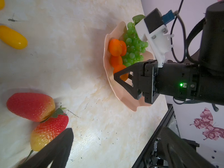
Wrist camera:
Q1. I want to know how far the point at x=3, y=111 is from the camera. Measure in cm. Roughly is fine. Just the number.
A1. 15

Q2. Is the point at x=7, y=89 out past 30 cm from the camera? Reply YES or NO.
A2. NO.

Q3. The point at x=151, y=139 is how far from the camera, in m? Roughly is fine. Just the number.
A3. 0.40

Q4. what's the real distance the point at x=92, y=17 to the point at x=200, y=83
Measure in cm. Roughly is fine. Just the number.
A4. 30

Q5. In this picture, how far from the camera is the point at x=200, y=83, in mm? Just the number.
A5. 127

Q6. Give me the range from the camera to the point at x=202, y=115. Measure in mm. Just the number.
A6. 524

